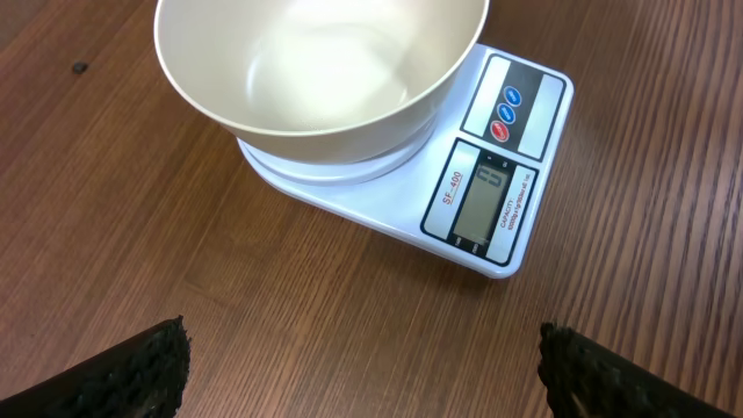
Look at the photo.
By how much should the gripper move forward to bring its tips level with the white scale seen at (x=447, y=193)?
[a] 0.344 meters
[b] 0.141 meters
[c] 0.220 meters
b
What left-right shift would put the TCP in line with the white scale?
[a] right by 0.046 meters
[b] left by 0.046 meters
a
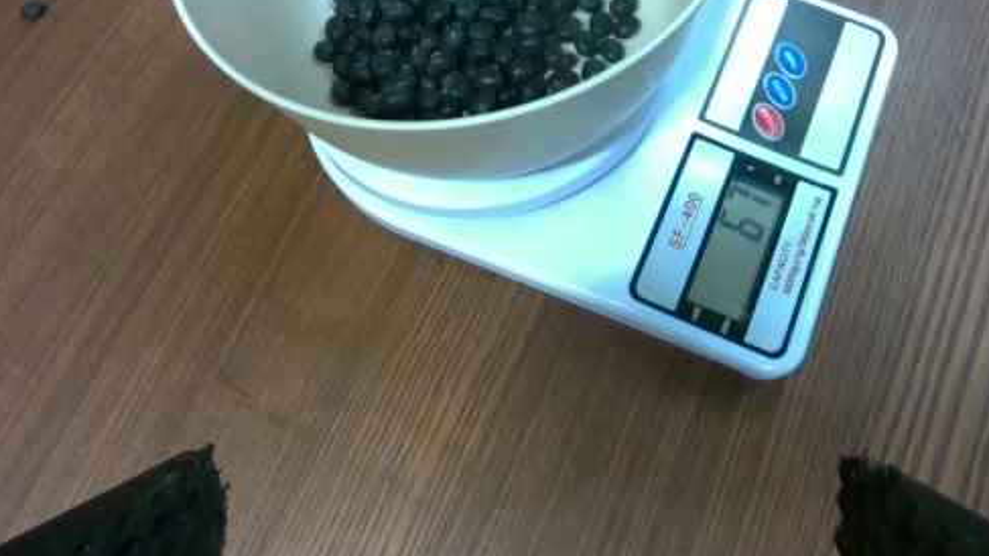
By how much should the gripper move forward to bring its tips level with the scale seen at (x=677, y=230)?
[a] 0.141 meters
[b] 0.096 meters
a
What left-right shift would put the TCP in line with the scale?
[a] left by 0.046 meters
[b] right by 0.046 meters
b
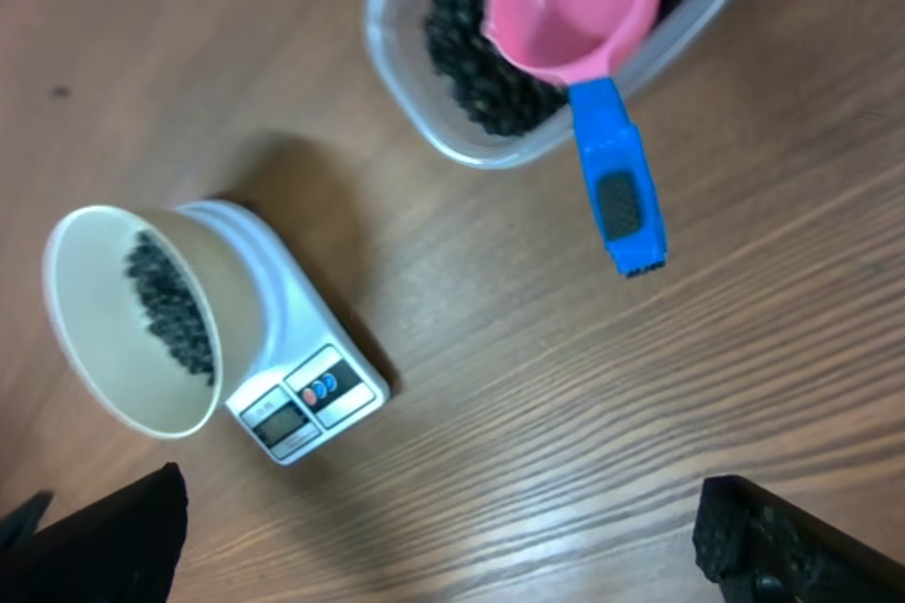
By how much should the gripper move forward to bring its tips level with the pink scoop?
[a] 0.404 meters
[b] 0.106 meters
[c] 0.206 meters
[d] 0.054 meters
c
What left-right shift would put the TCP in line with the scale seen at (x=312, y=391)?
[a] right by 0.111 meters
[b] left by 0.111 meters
b
